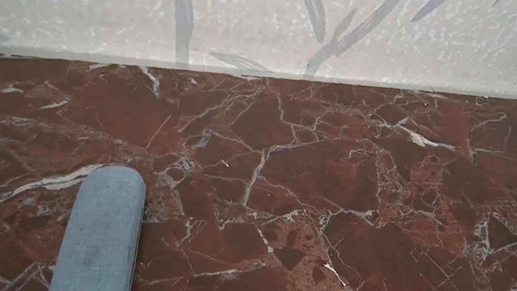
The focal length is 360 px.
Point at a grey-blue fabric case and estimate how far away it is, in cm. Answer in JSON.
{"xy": [93, 270], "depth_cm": 29.2}
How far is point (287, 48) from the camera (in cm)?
54.6
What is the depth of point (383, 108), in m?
0.532
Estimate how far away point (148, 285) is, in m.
0.328
